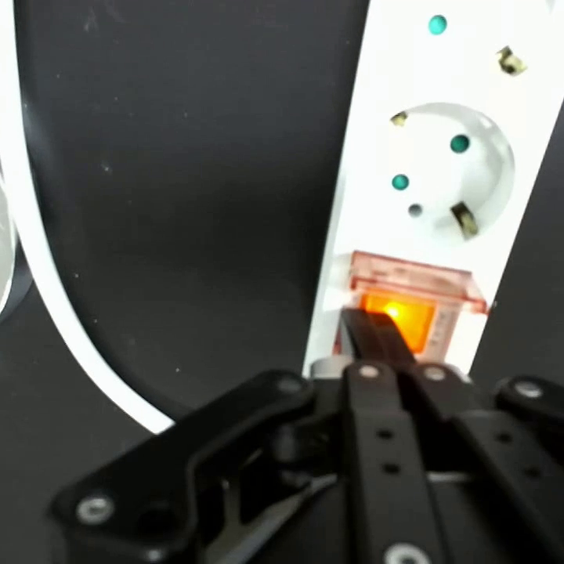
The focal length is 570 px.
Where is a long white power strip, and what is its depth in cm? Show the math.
Pixel: (467, 63)
Edge pixels: (340, 165), (528, 199)
Size in pixels = √((528 − 340)² + (199 − 165)²) = 191 px
Physical size ≈ 5.6 cm
Depth = focal length × physical size / size in pixels = 570 × 5.6 / 191 = 16.7 cm
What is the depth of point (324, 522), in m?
0.086
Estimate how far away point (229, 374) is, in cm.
23.5
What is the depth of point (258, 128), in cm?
19.0
